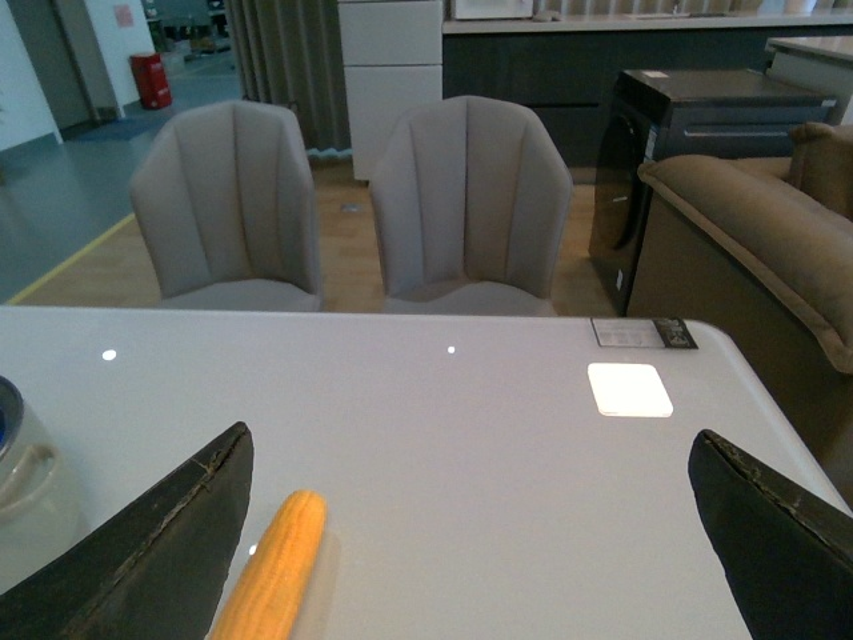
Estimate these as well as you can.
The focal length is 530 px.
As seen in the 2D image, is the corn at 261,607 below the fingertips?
Yes.

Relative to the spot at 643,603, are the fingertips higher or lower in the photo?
The fingertips are higher in the photo.

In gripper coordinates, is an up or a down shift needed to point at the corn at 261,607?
Shift down.

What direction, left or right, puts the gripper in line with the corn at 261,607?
Left, I think.

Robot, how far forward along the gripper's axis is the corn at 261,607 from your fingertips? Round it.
0.14 meters forward.

